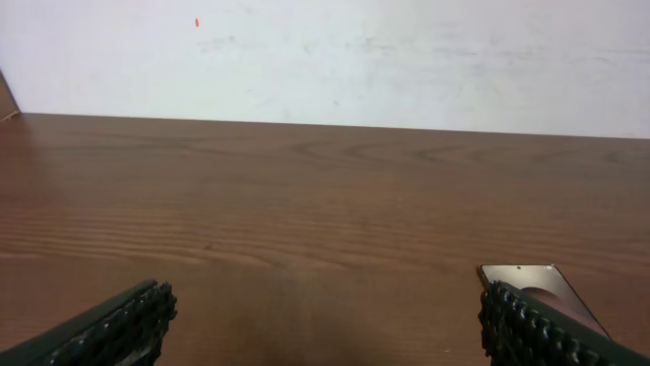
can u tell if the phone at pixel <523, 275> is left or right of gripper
right

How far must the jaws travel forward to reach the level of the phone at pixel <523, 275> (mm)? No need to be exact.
176 mm

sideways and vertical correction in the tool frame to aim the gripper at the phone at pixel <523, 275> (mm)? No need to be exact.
right: 190 mm / down: 147 mm

